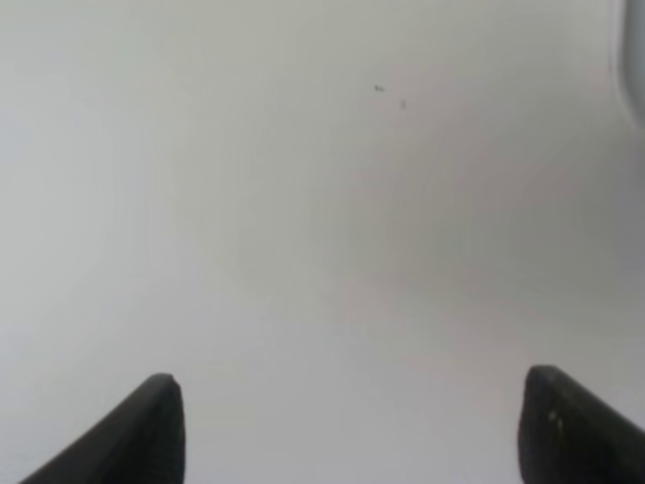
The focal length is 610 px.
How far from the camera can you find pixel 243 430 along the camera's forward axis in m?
0.21

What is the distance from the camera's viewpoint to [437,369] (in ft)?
0.68

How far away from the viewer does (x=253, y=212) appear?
19.3 centimetres

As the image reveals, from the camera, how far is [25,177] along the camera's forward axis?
18.7 cm

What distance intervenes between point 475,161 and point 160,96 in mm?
97

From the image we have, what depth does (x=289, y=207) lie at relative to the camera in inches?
7.58

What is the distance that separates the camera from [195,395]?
210 millimetres

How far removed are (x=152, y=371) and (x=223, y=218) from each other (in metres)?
0.06

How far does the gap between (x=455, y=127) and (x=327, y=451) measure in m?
0.12

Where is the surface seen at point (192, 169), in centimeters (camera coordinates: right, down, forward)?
(-4.0, -2.1, 18.9)

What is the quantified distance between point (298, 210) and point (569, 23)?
3.83 inches

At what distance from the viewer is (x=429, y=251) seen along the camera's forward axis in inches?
7.74

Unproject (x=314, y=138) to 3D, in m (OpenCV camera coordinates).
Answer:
(-0.002, -0.031, 0.188)

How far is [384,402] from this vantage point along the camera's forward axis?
211 mm

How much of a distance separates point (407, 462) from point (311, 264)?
8.0 cm

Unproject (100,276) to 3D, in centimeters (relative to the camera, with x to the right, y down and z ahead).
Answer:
(-7.1, 1.2, 19.6)

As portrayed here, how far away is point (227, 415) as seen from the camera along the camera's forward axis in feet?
0.70

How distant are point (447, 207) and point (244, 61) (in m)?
0.08
